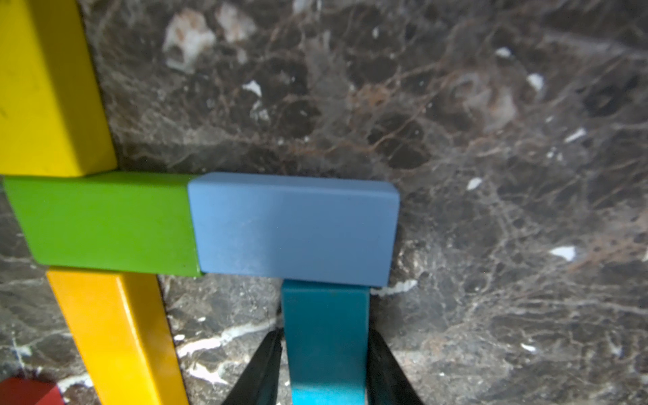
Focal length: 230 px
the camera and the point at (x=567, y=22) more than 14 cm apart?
no

